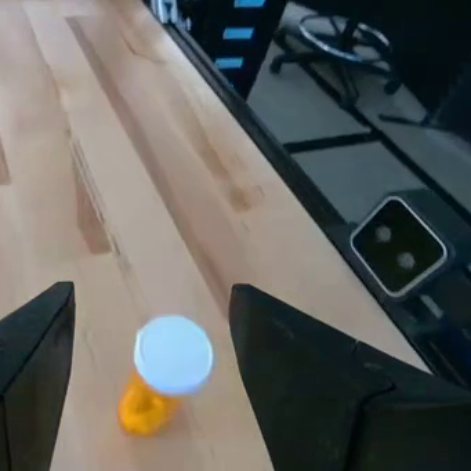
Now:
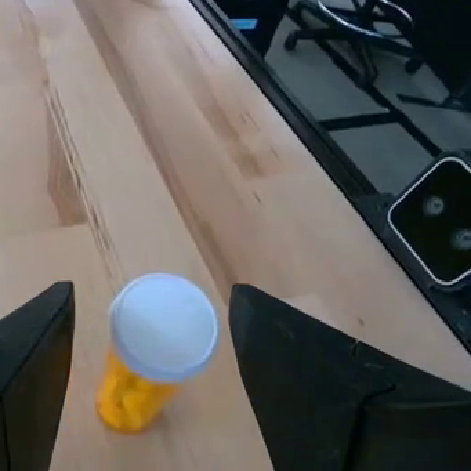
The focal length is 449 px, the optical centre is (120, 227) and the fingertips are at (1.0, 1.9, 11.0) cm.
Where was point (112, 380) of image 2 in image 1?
[131, 395]
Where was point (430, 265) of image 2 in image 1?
[383, 281]
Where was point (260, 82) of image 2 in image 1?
[247, 127]
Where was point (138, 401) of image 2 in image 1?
[152, 411]
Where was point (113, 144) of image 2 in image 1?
[127, 184]
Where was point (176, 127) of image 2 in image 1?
[177, 168]
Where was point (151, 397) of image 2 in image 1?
[163, 407]
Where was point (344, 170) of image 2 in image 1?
[318, 204]
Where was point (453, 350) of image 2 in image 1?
[406, 350]
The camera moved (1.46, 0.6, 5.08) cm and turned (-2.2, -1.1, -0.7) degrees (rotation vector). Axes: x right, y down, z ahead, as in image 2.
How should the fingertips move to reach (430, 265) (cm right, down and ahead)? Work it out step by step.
Match in image 1: (383, 281)
Lens distortion: small
Without the rotation = (383, 281) rotated by (2.2, 1.1, 0.7) degrees = (393, 267)
Parallax in x = 393 - 430 = -37 px
Pixels from centre = 393 - 120 = 273 px
Depth = (focal length * move right - pixels from centre * move ahead) / parallax = (449 * 1.46 - 273 * 5.08) / (-37) = (655.54 - 1386.84) / (-37) = -731.3 / (-37) = 19.8 cm
Right of the camera ≈ 13.9 cm
Down from the camera ≈ 1.7 cm
From the fingertips = (right, down, depth) - fingertips = (13.9, 1.7, 19.8) - (1.0, 1.9, 11.0) = (12.9, -0.2, 8.8) cm
Between the fingers? no
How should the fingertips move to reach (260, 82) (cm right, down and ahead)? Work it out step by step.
Match in image 1: (247, 127)
Lens distortion: small
Without the rotation = (247, 127) rotated by (2.2, 1.1, 0.7) degrees = (259, 110)
Parallax in y = 110 - 82 = 28 px
Pixels from centre = 110 - 227 = -117 px
Depth = (focal length * move down - pixels from centre * move ahead) / parallax = (449 * 0.6 - (-117) * 5.08) / 28 = (269.4 - (-594.36)) / 28 = 863.76 / 28 = 30.8 cm
Right of the camera = (x - centre x) * depth / focal length = (260 - 120) * 30.8 / 449 = 9.6 cm
Down from the camera = (y - centre y) * depth / focal length = (82 - 227) * 30.8 / 449 = -9.9 cm
From the fingertips = (right, down, depth) - fingertips = (9.6, -9.9, 30.8) - (1.0, 1.9, 11.0) = (8.6, -11.8, 19.8) cm
Between the fingers? no
